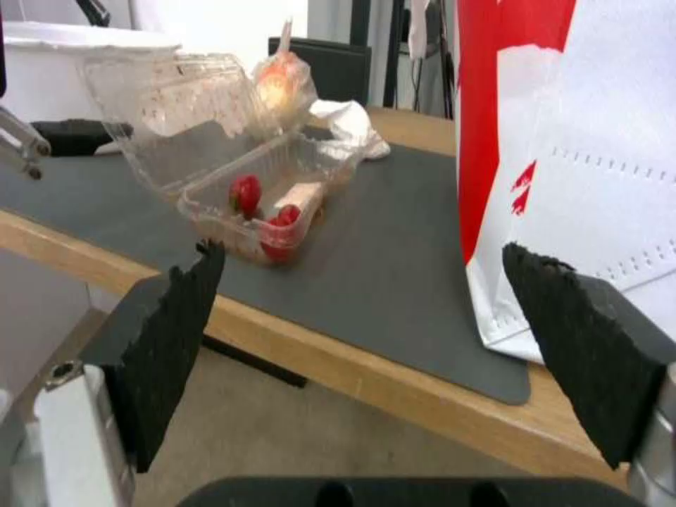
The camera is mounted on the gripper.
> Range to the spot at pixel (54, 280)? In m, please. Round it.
1.22 metres
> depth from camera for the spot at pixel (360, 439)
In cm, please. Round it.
113 centimetres
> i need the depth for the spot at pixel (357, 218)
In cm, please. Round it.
33 centimetres
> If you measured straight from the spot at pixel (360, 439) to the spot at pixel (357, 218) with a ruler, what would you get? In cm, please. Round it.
93 centimetres
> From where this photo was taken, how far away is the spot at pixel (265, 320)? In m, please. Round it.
0.22 metres
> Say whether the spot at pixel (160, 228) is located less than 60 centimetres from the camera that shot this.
Yes
